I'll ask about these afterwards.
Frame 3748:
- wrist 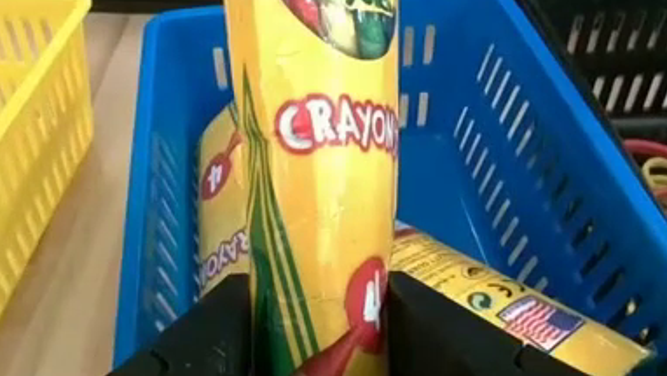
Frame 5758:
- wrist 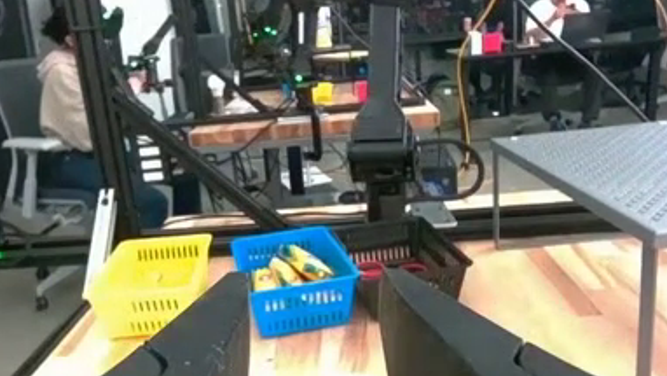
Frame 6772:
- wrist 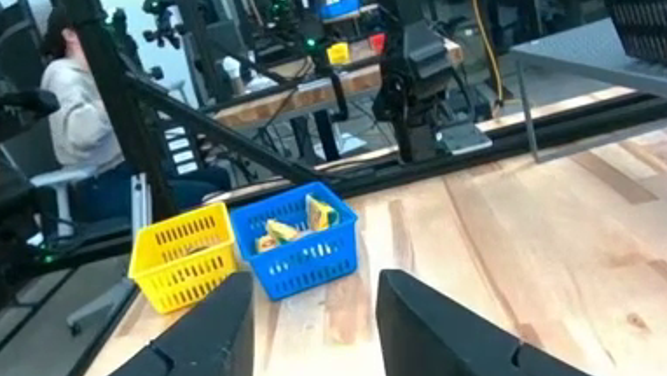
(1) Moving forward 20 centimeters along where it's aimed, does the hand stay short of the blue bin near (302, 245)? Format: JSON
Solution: {"answer": true}
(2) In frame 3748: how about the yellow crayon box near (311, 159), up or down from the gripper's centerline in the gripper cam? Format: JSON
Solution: {"answer": "up"}
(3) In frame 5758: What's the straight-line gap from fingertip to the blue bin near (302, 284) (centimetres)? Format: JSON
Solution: {"answer_cm": 43.1}
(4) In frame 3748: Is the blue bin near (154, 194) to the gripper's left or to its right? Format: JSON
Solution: {"answer": "left"}
